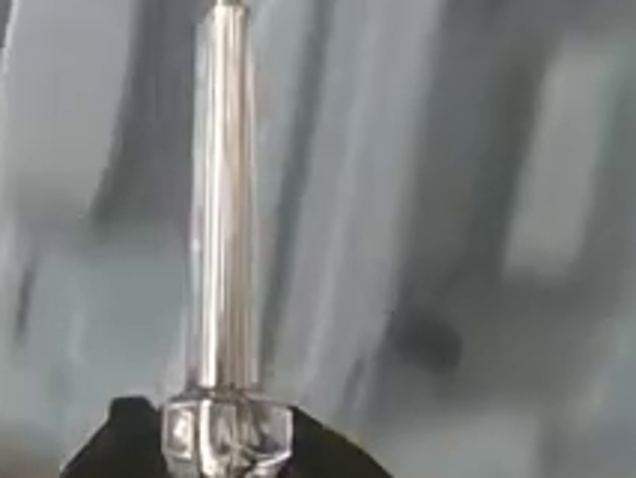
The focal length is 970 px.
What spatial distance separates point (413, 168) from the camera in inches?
5.75

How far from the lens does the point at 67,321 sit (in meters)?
0.150

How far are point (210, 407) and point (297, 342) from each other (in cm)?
4.6

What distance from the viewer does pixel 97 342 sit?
15.0cm

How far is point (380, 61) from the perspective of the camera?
145mm

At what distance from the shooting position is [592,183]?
0.152 meters

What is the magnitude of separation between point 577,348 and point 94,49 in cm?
8.5

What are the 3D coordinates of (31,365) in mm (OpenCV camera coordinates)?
(-46, 20, 149)

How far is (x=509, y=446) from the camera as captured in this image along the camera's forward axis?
153mm

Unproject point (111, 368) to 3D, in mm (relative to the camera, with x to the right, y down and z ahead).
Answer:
(-33, 21, 150)

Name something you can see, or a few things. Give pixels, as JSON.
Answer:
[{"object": "slim metal screwdriver", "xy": [225, 129]}]

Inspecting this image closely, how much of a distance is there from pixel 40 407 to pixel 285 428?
0.214 ft

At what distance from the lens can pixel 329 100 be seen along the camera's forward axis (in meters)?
0.145

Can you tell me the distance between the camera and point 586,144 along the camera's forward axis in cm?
15.2

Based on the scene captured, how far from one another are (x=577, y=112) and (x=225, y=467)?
8.3 centimetres
